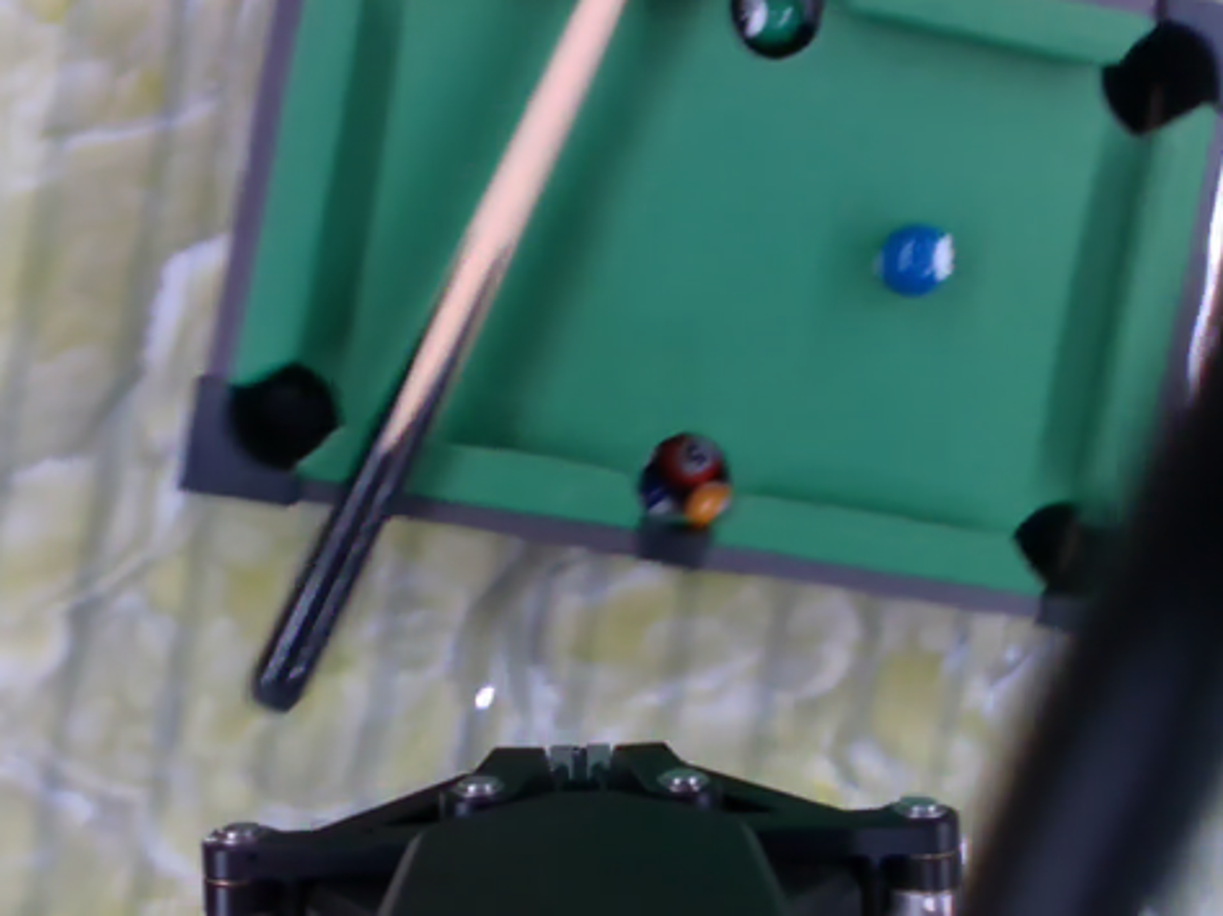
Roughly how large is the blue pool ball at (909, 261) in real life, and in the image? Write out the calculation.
Physical span ≈ 2.5 cm
Edges: (880, 261), (952, 261)
Apparent span = 952 - 880 = 72 px
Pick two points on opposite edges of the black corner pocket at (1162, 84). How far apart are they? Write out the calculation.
Physical span ≈ 3.2 cm
Edges: (1142, 39), (1178, 117)
Apparent span = √((1178 - 1142)² + (117 - 39)²) = 86 px
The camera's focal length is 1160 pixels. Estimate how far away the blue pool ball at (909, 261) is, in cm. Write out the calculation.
Distance = focal length · physical span / apparent span = 1160 · 2.5 / 72 = 40.3 cm
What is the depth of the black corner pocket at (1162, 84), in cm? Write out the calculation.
Distance = focal length · physical span / apparent span = 1160 · 3.2 / 86 = 43.2 cm
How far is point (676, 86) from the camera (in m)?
0.427
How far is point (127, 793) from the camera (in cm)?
47.1
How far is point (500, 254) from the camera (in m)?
0.395
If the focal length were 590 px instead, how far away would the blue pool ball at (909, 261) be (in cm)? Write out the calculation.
Distance = focal length · physical span / apparent span = 590 · 2.5 / 72 = 20.5 cm
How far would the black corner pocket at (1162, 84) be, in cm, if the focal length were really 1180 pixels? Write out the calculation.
Distance = focal length · physical span / apparent span = 1180 · 3.2 / 86 = 43.9 cm
